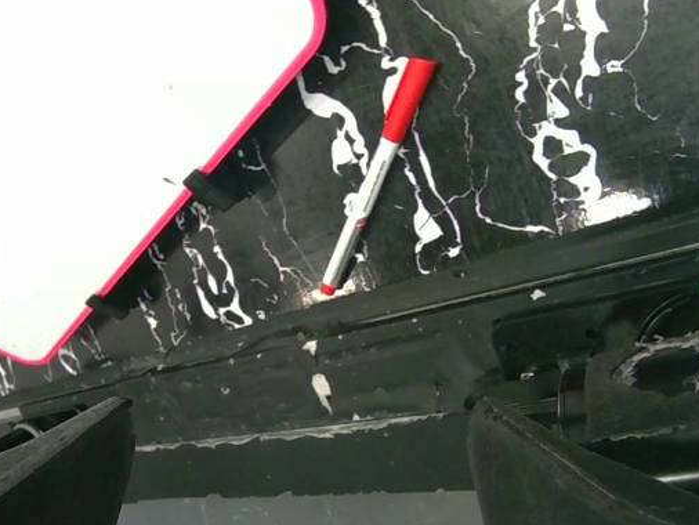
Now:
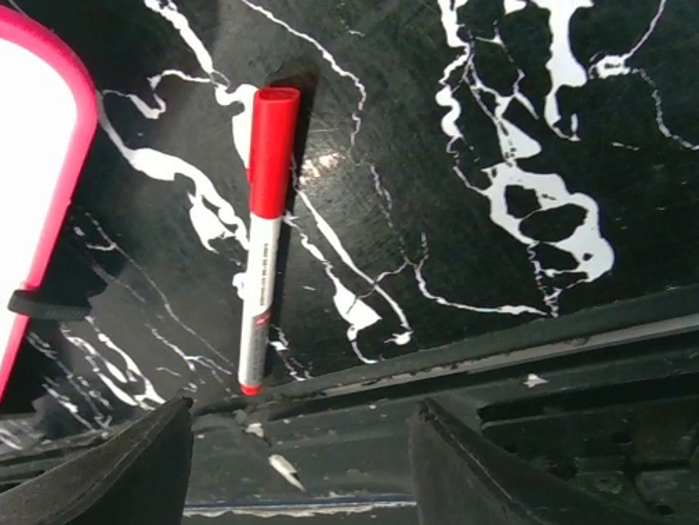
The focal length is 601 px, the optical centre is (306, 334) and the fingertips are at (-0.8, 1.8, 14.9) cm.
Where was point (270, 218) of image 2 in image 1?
[394, 142]
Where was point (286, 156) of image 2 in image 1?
[416, 103]
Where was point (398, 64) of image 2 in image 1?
[498, 53]
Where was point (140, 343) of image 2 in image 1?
[248, 253]
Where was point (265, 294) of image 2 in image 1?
[369, 204]
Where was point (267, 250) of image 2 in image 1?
[383, 166]
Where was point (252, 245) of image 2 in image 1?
[369, 169]
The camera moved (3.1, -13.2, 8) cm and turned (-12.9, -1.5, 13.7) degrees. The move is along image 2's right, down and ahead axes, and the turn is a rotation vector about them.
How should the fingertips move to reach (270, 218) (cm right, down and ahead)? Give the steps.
In image 1: (394, 142)
Lens distortion: small
Corrected for the turn = (394, 142) rotated by (12.9, 1.5, -13.7) degrees = (350, -41)
Disparity in y = -41 − 218 = -259 px
Pixels from centre = -41 − 334 = -375 px
Depth = (focal length × move down − pixels from centre × move ahead) ÷ disparity = (601 × (-13.2) − (-375) × 8) ÷ (-259) = (-7933.2 − (-3000)) ÷ (-259) = -4933.2 ÷ (-259) = 19.0 cm
Right of the camera = (x − centre x) × depth ÷ focal length = (270 − 306) × 19.0 ÷ 601 = -1.1 cm
Down from the camera = (y − centre y) × depth ÷ focal length = (218 − 334) × 19.0 ÷ 601 = -3.7 cm
From the fingertips = (right, down, depth) − fingertips = (-1.1, -3.7, 19.0) − (-0.8, 1.8, 14.9) = (-0.3, -5.5, 4.1) cm
Between the fingers? no
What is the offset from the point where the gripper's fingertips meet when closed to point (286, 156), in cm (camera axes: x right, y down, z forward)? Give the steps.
In image 1: (416, 103)
Lens distortion: small
Corrected for the turn = (416, 103) rotated by (12.9, 1.5, -13.7) degrees = (364, -96)
Disparity in y = -96 − 156 = -252 px
Pixels from centre = -96 − 334 = -430 px
Depth = (focal length × move down − pixels from centre × move ahead) ÷ disparity = (601 × (-13.2) − (-430) × 8) ÷ (-252) = (-7933.2 − (-3440)) ÷ (-252) = -4493.2 ÷ (-252) = 17.8 cm
Right of the camera = (x − centre x) × depth ÷ focal length = (286 − 306) × 17.8 ÷ 601 = -0.6 cm
Down from the camera = (y − centre y) × depth ÷ focal length = (156 − 334) × 17.8 ÷ 601 = -5.3 cm
From the fingertips = (right, down, depth) − fingertips = (-0.6, -5.3, 17.8) − (-0.8, 1.8, 14.9) = (0.2, -7.1, 2.9) cm
Between the fingers? no
